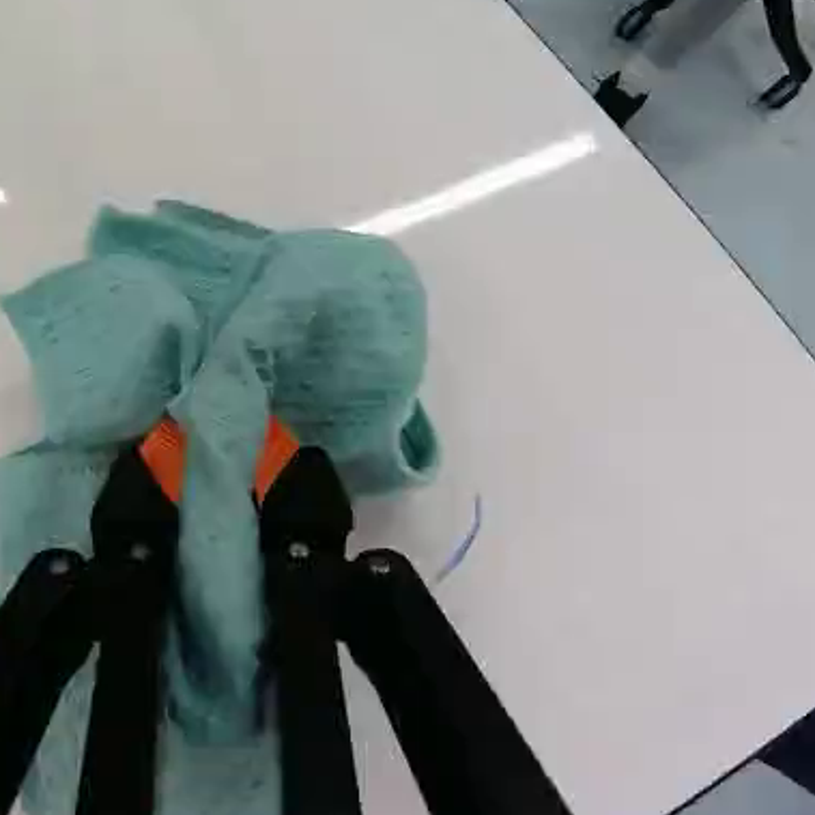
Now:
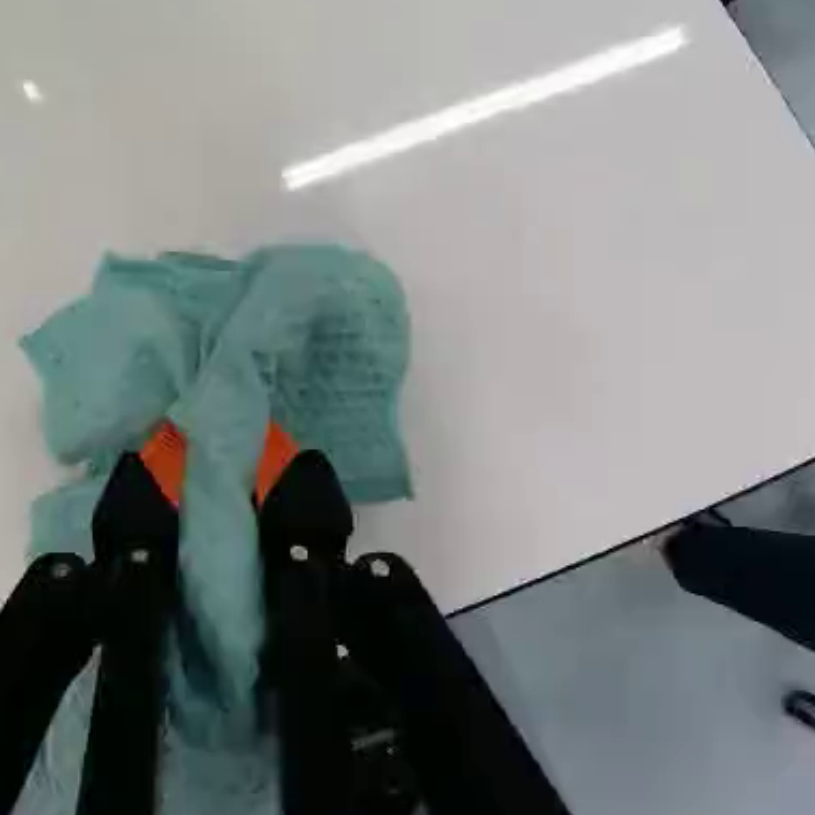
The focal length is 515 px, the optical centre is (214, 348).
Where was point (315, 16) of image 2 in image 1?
[175, 163]
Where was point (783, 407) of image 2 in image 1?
[791, 627]
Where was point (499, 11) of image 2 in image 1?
[382, 152]
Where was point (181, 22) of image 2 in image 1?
[22, 174]
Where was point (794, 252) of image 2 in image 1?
[765, 416]
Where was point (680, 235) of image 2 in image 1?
[624, 404]
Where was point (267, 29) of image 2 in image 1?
[121, 178]
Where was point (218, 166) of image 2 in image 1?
hidden
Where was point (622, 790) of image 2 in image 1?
out of view
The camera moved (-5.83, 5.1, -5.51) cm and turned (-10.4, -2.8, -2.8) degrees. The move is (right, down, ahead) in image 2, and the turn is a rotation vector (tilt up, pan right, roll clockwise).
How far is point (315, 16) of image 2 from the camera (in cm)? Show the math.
Match in image 1: (175, 163)
Lens distortion: small
With the camera's turn undone = (175, 163) rotated by (10.4, 2.8, 2.8) degrees = (210, 48)
Shift in x = 210 − 315 = -105 px
Pixels from centre = 210 − 214 = -4 px
Depth = (focal length × move right − pixels from centre × move ahead) ÷ shift = (515 × (-5.83) − (-4) × (-5.51)) ÷ (-105) = (-3002.45 − 22.04) ÷ (-105) = -3024.49 ÷ (-105) = 28.8 cm
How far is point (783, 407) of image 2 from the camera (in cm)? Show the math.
Match in image 1: (791, 627)
Lens distortion: too large to triangulate
Depth by eye ≈ 24.1 cm
